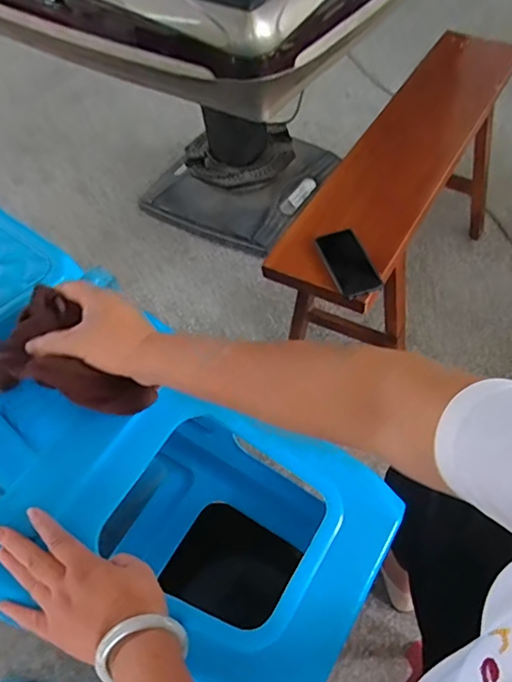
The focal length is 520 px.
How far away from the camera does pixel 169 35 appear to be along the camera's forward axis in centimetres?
110.0

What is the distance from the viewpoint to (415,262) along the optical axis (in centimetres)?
163.8

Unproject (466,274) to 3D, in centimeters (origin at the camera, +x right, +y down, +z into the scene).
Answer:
(64.9, -19.4, 157.2)

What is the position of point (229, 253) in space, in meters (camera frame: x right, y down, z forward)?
(-0.068, -0.254, 1.719)

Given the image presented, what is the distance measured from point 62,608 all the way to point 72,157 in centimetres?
191.8

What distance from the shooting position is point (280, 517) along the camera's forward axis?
0.803 meters

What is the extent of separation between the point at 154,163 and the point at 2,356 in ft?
5.670

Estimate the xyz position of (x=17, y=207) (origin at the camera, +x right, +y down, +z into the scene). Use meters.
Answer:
(-0.768, -0.414, 1.947)

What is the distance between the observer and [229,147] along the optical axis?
1727mm

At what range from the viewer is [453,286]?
1.541 m

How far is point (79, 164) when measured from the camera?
81.66 inches

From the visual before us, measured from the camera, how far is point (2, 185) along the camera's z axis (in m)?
1.968

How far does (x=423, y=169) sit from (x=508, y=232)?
545 mm

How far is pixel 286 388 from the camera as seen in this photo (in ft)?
1.339

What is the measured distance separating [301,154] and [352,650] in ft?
5.309

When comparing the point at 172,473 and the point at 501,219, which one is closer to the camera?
the point at 172,473

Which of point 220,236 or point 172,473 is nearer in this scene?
point 172,473

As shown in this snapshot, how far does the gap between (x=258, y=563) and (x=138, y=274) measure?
3.334ft

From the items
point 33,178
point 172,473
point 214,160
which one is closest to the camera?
point 172,473

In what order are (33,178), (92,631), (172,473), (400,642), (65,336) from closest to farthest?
(92,631), (65,336), (172,473), (400,642), (33,178)

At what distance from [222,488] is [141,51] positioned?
0.908 meters

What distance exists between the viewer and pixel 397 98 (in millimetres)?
1322

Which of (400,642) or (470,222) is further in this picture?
(470,222)
